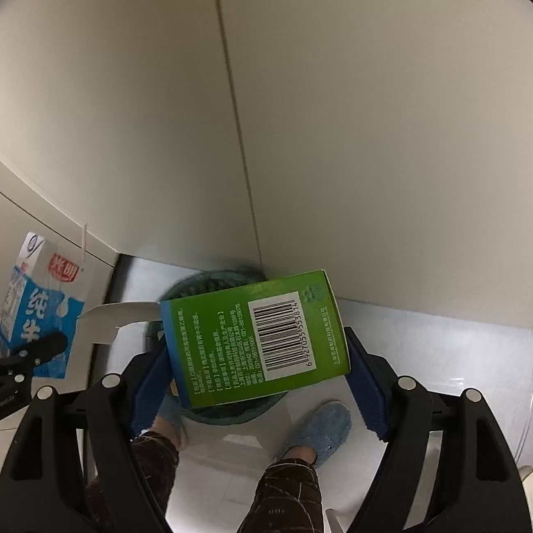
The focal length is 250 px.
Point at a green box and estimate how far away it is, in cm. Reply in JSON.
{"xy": [268, 337], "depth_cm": 9.7}
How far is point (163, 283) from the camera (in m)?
0.713
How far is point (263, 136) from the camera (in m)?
0.161
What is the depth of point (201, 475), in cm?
54.1
